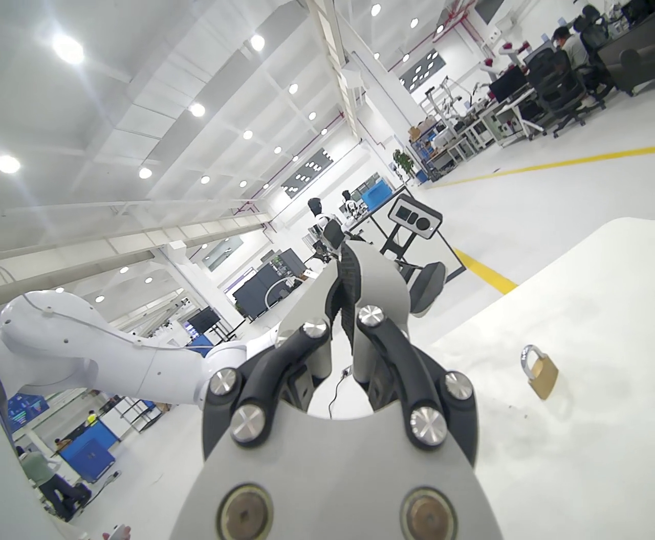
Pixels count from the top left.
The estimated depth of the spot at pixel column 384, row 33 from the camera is 18 ft.
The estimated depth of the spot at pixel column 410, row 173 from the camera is 21 ft.
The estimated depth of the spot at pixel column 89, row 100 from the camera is 9 ft.
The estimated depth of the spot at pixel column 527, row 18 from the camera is 16 ft.
